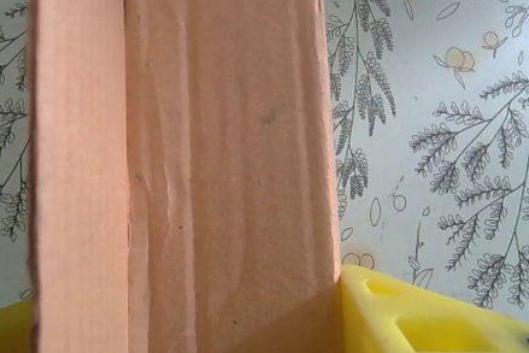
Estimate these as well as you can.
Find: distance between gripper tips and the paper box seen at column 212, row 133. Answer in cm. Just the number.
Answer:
3.6
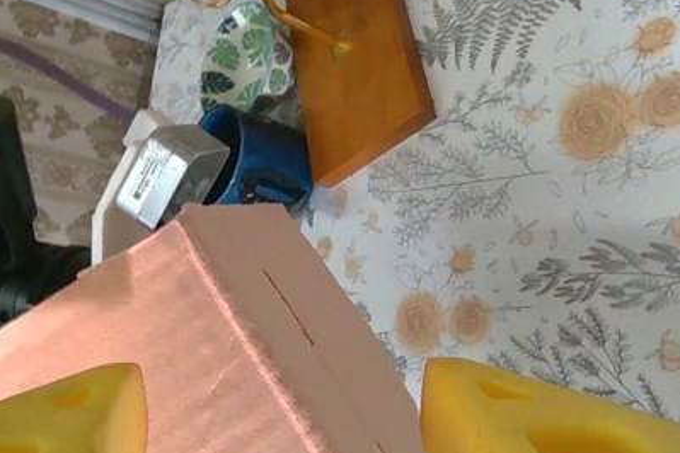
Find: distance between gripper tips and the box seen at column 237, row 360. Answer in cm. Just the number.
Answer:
5.9
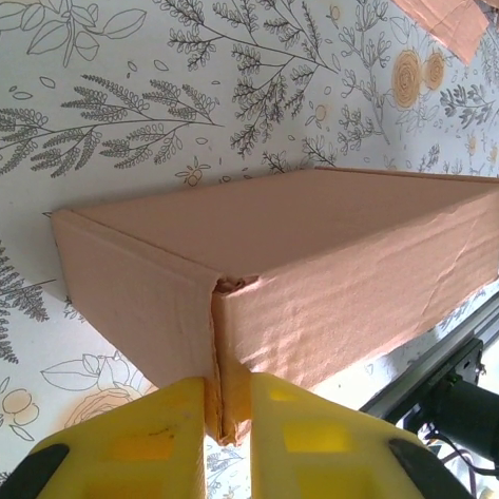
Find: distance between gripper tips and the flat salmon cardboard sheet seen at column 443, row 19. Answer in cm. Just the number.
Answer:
32.5
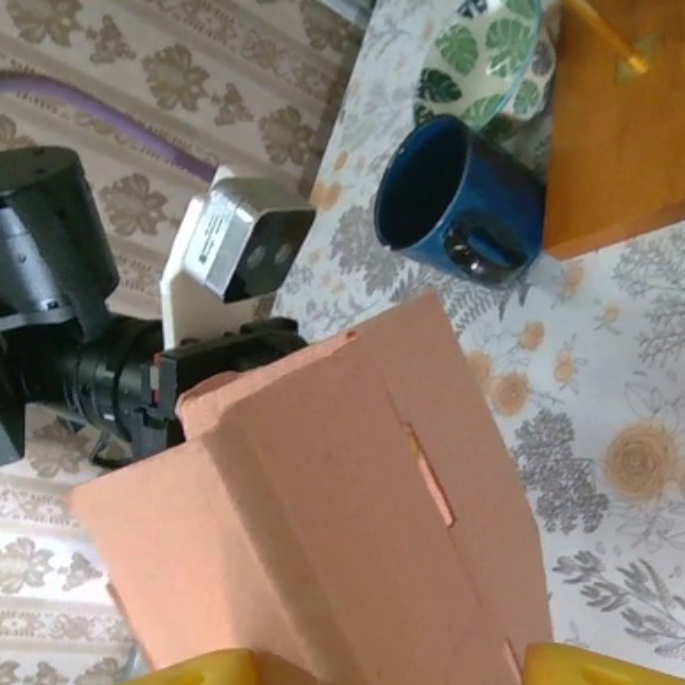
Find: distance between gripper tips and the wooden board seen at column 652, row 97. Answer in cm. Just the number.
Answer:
39.0
